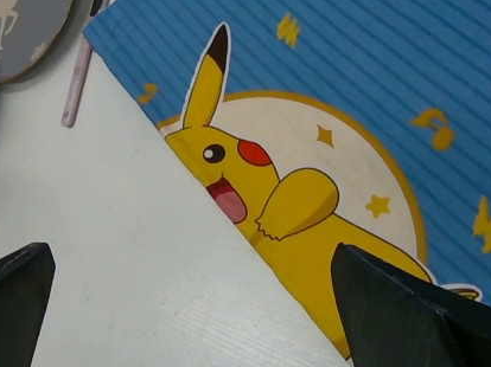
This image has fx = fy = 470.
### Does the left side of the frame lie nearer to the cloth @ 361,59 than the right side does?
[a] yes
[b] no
[b] no

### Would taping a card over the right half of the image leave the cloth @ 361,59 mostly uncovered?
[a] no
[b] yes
[a] no

